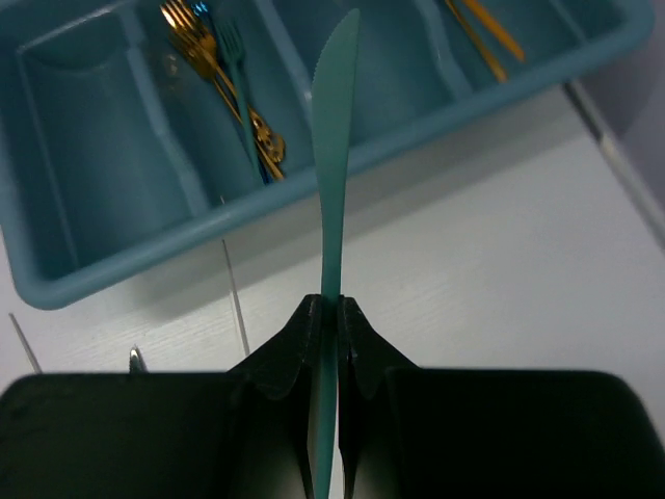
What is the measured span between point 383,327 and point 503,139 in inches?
8.19

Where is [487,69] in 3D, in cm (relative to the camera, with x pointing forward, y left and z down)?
(37.1, -14.5, -16.3)

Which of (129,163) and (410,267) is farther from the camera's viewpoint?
(129,163)

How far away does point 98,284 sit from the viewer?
11.31 inches

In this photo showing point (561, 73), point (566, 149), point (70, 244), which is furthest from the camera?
point (566, 149)

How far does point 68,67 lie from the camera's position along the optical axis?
41.1 centimetres

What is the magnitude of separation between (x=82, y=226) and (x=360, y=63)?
0.977ft

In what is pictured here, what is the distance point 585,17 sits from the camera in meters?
0.33

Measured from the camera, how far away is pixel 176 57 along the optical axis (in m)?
0.41

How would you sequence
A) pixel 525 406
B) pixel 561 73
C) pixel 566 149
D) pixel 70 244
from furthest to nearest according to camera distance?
pixel 566 149, pixel 70 244, pixel 561 73, pixel 525 406

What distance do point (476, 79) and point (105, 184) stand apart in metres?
0.36

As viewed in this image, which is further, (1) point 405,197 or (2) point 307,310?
(1) point 405,197

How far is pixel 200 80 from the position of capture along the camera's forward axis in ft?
1.35

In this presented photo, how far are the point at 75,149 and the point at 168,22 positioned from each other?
0.507ft

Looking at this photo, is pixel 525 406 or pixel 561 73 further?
pixel 561 73

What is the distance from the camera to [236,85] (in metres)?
0.40

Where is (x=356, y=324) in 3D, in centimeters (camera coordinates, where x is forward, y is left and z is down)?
(11.0, -0.8, 2.1)

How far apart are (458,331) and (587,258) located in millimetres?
129

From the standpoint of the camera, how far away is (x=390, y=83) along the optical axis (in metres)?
0.39

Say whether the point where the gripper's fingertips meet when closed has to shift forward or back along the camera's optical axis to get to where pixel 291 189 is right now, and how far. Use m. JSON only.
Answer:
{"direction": "forward", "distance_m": 0.142}

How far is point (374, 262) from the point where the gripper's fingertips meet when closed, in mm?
220

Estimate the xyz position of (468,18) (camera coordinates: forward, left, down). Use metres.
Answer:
(0.389, -0.134, -0.221)

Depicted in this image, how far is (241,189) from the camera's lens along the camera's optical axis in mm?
383

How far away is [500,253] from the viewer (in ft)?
1.17

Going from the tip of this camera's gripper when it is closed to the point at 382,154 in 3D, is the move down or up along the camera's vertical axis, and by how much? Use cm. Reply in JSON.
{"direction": "up", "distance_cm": 8.7}

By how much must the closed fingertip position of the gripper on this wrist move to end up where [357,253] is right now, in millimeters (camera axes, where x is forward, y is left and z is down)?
(219, -26, -16)

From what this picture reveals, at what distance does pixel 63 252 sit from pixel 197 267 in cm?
10.7
